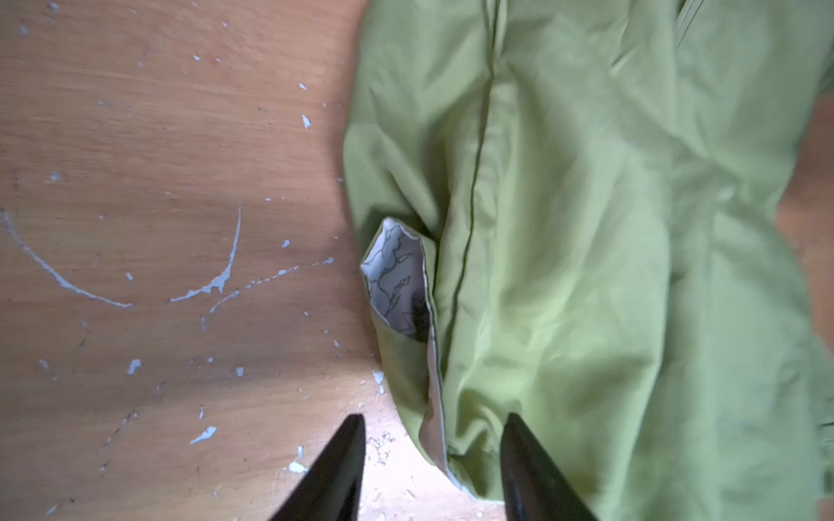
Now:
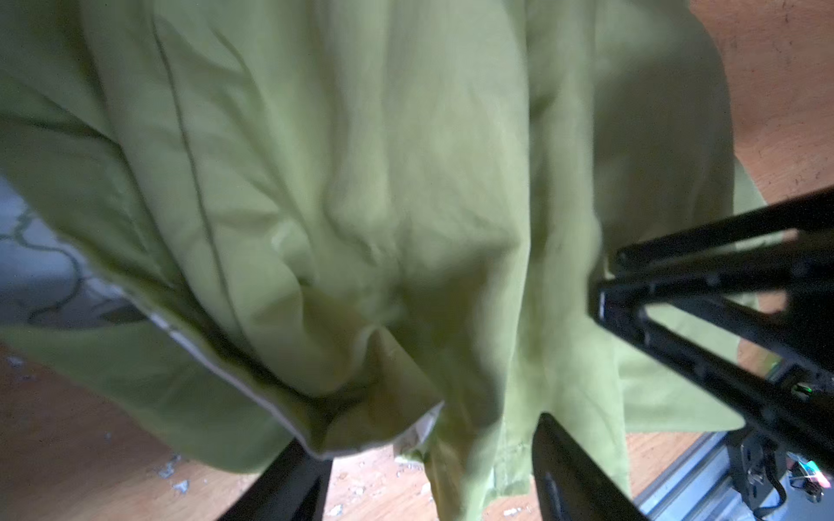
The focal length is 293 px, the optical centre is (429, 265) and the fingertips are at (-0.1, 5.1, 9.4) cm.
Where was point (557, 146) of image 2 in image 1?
[684, 305]
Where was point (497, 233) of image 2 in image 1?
[637, 351]
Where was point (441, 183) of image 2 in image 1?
[608, 311]
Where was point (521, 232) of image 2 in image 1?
[655, 355]
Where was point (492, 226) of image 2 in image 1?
[635, 346]
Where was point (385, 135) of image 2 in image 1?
[580, 276]
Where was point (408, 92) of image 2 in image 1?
[604, 258]
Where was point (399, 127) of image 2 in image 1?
[591, 275]
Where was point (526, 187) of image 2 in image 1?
[662, 326]
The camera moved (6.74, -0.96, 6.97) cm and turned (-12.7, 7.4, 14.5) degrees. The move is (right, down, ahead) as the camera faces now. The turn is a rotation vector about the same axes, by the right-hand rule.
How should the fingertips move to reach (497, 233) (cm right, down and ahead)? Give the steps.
In image 1: (637, 351)
Lens distortion: small
Without the rotation = (637, 351) rotated by (12.7, -7.4, -14.5) degrees = (587, 236)
Disparity in x = 587 - 497 = 90 px
Pixels from centre = 587 - 429 = 158 px
Depth = (focal length * move right - pixels from centre * move ahead) / disparity = (293 * 6.74 - 158 * 6.97) / 90 = (1974.82 - 1101.26) / 90 = 873.56 / 90 = 9.7 cm
Right of the camera = (x - centre x) * depth / focal length = (497 - 429) * 9.7 / 293 = 2.3 cm
Down from the camera = (y - centre y) * depth / focal length = (233 - 265) * 9.7 / 293 = -1.1 cm
From the fingertips = (right, down, depth) - fingertips = (2.3, -1.1, 9.7) - (-0.1, 5.1, 9.4) = (2.4, -6.2, 0.3) cm
Would closing now pinch that exact spot? no
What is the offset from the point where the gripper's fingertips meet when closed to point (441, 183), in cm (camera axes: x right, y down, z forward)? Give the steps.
In image 1: (608, 311)
Lens distortion: small
Without the rotation = (608, 311) rotated by (12.7, -7.4, -14.5) degrees = (558, 207)
Disparity in x = 558 - 441 = 117 px
Pixels from centre = 558 - 429 = 129 px
Depth = (focal length * move right - pixels from centre * move ahead) / disparity = (293 * 6.74 - 129 * 6.97) / 117 = (1974.82 - 899.13) / 117 = 1075.69 / 117 = 9.2 cm
Right of the camera: about 0.4 cm
Down from the camera: about -2.4 cm
From the fingertips = (right, down, depth) - fingertips = (0.4, -2.4, 9.2) - (-0.1, 5.1, 9.4) = (0.5, -7.5, -0.2) cm
Would closing now pinch that exact spot? no
